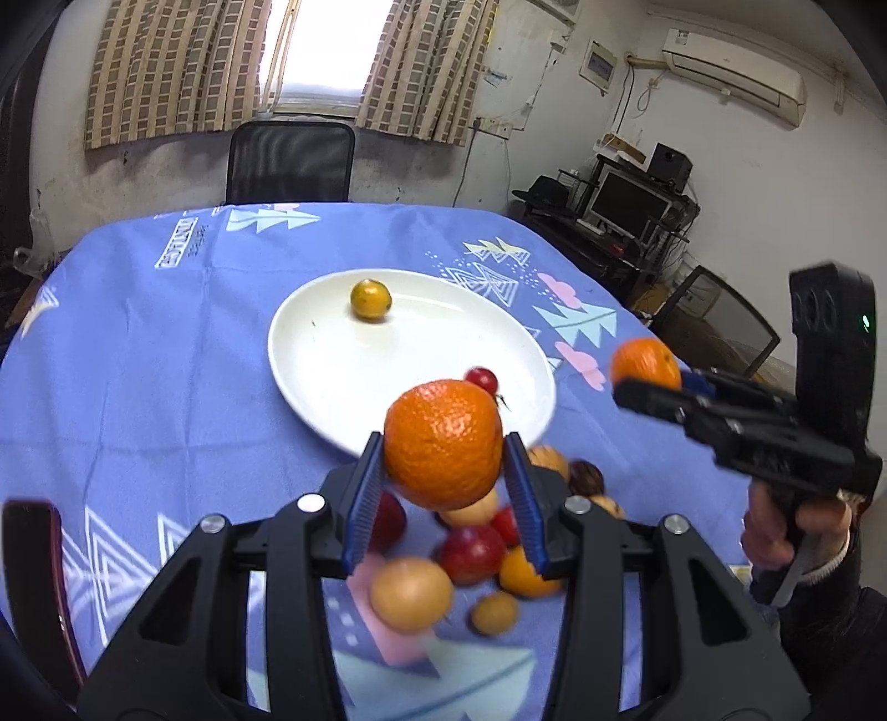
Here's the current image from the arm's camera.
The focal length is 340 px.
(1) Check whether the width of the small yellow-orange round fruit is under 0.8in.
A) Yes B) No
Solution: B)
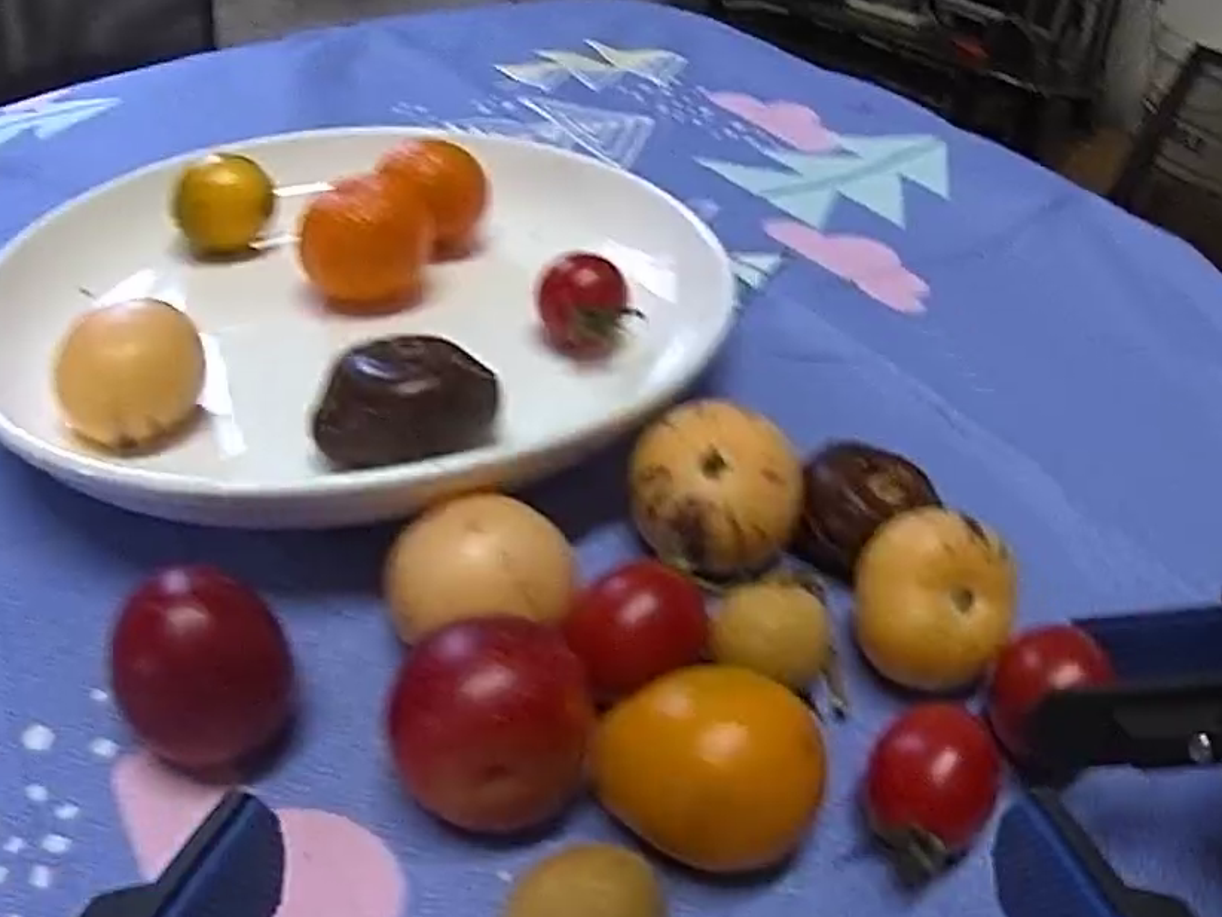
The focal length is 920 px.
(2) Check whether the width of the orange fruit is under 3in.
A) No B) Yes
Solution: B)
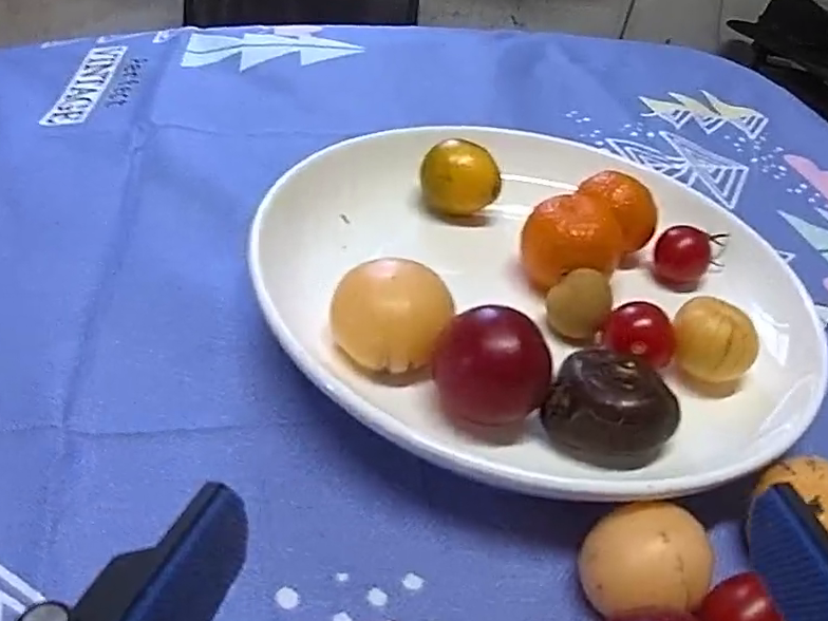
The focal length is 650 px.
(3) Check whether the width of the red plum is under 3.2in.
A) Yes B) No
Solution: A)
